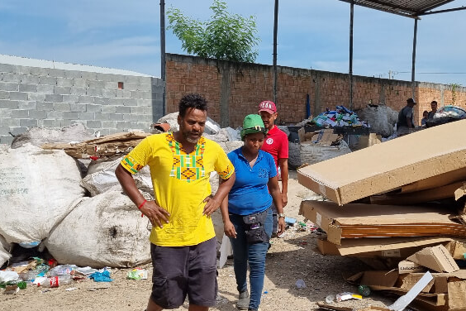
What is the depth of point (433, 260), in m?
4.023
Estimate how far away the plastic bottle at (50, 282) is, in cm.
474.6
